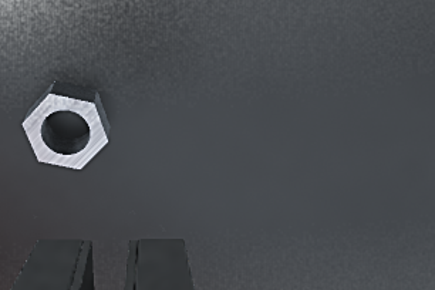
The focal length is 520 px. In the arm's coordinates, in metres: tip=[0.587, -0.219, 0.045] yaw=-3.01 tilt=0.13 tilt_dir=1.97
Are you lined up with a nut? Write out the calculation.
Nut: pixel (61, 145)
Spot straight below the gripper: (122, 122)
Gap right in the image ≈ -0.022 m
Gap up in the image ≈ -0.006 m
Image right, in the arm's axes = (cos(yaw), sin(yaw)) = (cos(-3.01), sin(-3.01)) = (-0.991, -0.131)
Image up, in the arm's axes = (-sin(yaw), cos(yaw)) = (0.131, -0.991)
Move = gap right × image right + gap up × image up = -0.022 × (-0.991, -0.131) + (-0.006) × (0.131, -0.991) = (0.021, 0.009) m
Target = tip + move = (0.587, -0.219) + (0.021, 0.009) = (0.608, -0.210) m
Distance to move = √(0.021² + 0.009²) = 0.023 m
Lined up (within 0.02 m)? 0.023 ≥ 0.02, so no
